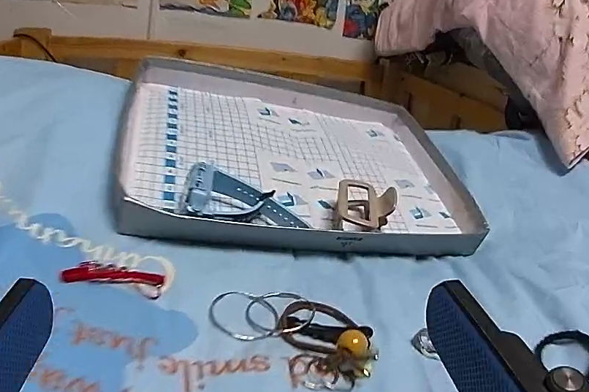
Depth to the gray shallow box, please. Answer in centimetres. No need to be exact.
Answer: 32 centimeters
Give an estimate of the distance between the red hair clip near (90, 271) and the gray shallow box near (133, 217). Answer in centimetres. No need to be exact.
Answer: 6 centimeters
